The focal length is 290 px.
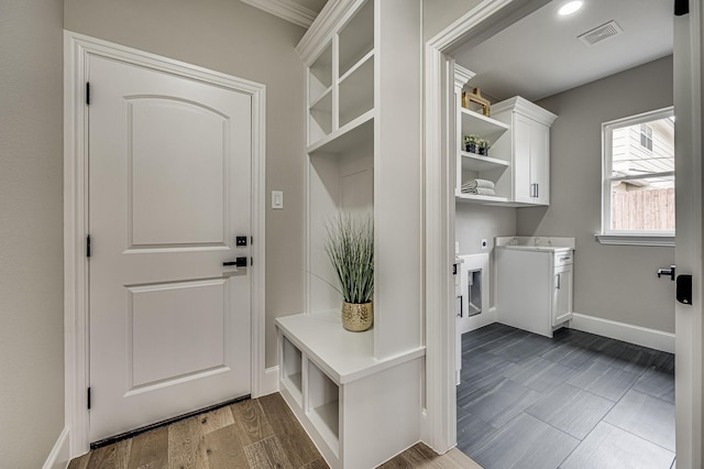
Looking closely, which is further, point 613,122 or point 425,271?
point 613,122

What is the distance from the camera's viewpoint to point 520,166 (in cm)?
300

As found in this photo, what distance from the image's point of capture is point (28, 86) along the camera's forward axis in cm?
107

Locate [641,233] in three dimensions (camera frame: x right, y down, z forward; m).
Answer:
(2.77, -0.01, 2.73)

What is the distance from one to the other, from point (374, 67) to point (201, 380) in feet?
6.47

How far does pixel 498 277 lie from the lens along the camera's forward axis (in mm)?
3336

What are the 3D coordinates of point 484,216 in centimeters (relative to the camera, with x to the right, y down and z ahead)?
(151, -21, 325)

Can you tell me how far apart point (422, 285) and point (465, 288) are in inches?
67.8

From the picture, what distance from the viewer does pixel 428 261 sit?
142cm

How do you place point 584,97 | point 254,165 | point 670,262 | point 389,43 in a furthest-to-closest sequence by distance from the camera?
point 584,97
point 670,262
point 254,165
point 389,43

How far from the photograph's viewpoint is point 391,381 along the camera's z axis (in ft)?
4.47

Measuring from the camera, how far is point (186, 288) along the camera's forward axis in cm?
165

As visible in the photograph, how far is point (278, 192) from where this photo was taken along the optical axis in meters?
1.94

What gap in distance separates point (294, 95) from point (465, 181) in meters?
1.99

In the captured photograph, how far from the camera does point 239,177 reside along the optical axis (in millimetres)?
1791

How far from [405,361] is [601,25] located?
2.91m

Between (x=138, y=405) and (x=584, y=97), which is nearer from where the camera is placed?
(x=138, y=405)

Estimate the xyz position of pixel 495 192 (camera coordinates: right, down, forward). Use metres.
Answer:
(1.55, -0.46, 3.08)

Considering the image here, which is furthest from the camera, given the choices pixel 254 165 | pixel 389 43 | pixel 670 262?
pixel 670 262

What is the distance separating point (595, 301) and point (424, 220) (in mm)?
2856

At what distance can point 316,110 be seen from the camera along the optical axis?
2.07m

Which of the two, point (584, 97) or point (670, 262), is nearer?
point (670, 262)

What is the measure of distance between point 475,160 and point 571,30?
1173 millimetres
